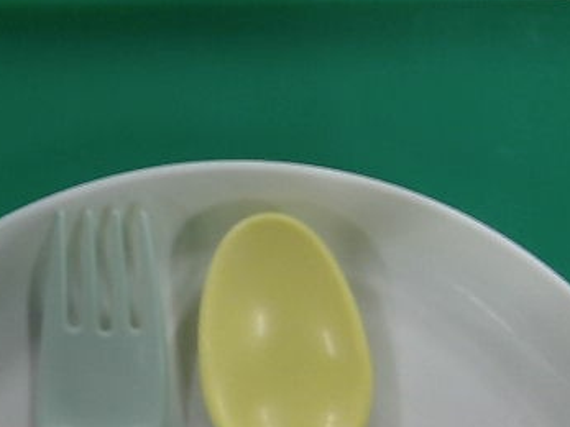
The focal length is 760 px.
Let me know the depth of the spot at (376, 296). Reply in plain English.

In this image, the depth of the spot at (376, 296) is roughly 152mm.

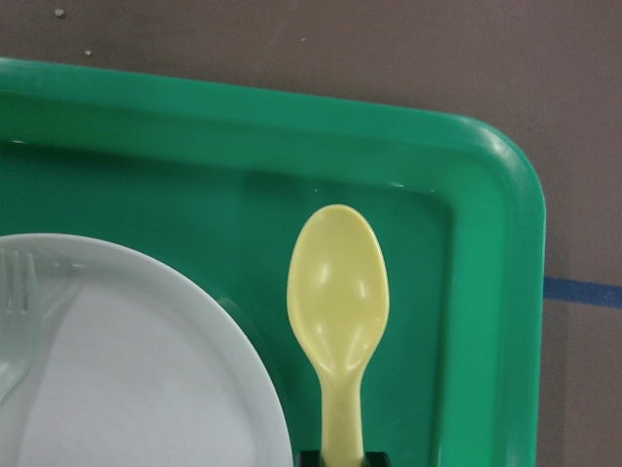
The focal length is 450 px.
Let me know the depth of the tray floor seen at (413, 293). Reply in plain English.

In this image, the depth of the tray floor seen at (413, 293) is roughly 192mm.

